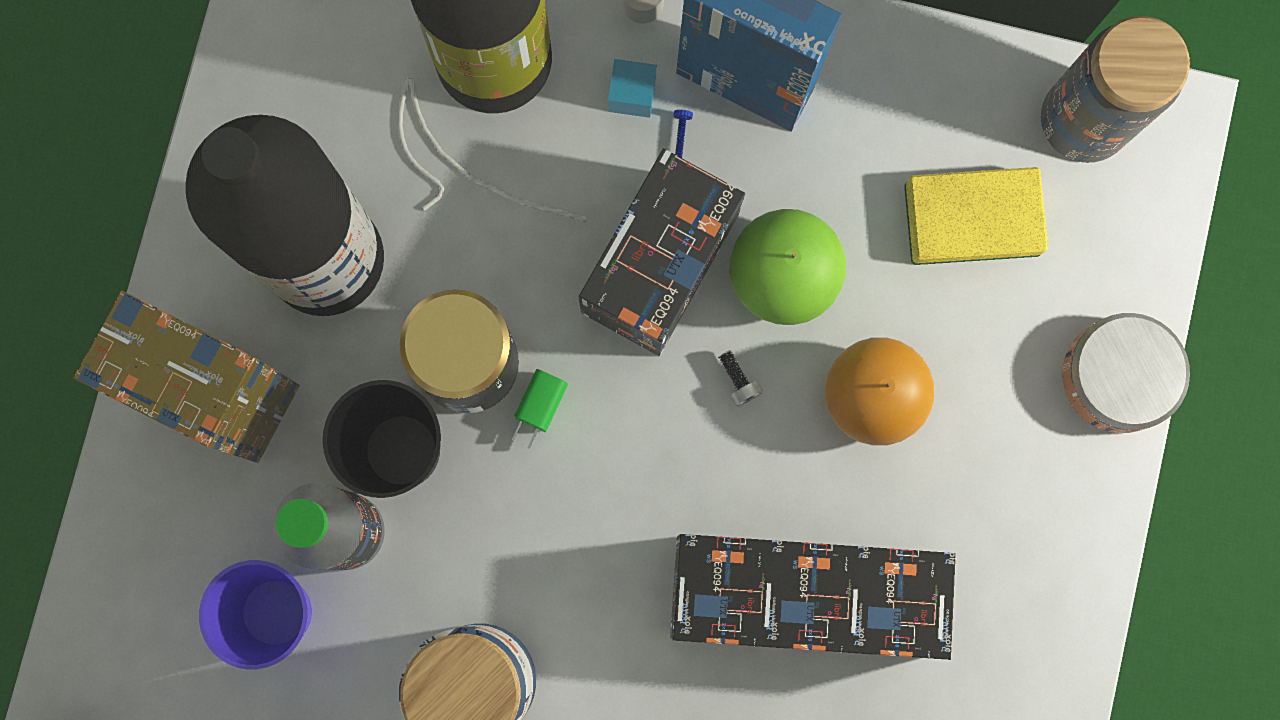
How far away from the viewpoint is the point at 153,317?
3.621 feet

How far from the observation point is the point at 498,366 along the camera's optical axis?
1149 mm

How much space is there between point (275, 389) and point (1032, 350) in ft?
1.798

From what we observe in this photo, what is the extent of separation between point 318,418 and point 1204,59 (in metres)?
1.264

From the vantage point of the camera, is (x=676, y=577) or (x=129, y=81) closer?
(x=676, y=577)

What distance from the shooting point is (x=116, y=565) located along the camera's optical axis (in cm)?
123.7

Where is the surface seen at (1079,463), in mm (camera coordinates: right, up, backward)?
(321, -76, -1253)

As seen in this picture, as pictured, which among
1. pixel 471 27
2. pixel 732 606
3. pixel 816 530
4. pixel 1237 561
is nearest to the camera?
pixel 471 27

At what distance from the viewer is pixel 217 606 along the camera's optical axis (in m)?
1.181

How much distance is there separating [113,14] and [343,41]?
862mm

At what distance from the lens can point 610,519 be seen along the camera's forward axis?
124.5 centimetres

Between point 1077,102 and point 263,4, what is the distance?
0.603 metres

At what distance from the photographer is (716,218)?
1.197 m

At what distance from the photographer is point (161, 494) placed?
1.244m

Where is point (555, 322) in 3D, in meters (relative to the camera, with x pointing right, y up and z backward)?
(-0.062, 0.028, -1.263)

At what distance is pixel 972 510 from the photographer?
1248mm

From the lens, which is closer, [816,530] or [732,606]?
[732,606]
